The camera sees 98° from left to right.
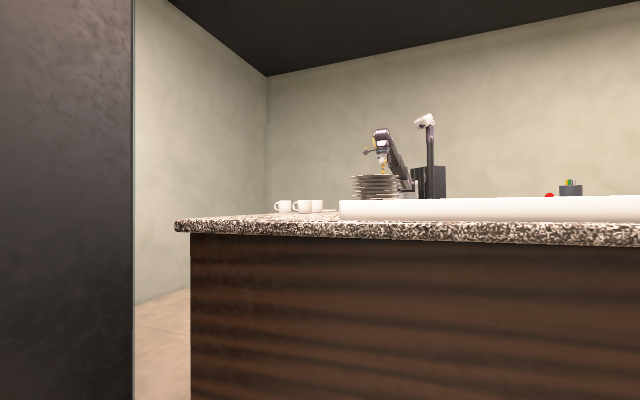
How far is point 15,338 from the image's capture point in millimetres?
603

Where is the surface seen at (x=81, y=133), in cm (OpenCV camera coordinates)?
(-61.8, -17.2, 72.5)

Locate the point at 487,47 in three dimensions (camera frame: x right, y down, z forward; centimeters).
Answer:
(217.3, -197.8, 363.1)

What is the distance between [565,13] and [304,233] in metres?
4.454

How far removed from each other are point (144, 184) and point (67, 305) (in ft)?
7.718

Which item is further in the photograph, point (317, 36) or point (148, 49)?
point (317, 36)

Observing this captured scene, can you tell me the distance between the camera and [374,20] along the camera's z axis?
3.380 meters

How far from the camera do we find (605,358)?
63.0 centimetres

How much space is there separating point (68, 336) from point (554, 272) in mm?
1191

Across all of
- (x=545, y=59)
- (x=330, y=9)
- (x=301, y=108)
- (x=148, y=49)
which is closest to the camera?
(x=148, y=49)

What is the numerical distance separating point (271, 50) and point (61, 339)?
163.39 inches

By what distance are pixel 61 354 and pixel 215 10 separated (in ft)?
11.795

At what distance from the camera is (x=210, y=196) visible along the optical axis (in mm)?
3558

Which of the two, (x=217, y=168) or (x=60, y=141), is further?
(x=217, y=168)

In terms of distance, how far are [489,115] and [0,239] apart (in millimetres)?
4324

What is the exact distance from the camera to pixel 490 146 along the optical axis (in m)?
3.603

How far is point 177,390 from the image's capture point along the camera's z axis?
141.3 centimetres

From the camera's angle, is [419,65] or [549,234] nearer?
[549,234]

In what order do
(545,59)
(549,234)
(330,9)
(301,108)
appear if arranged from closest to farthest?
(549,234), (330,9), (545,59), (301,108)

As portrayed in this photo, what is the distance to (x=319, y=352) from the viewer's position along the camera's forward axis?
2.883 feet

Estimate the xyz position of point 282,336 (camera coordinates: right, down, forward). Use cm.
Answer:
(-12.4, 45.2, 92.7)

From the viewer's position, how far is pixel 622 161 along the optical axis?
313.5 centimetres

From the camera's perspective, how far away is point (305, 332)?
89.7cm
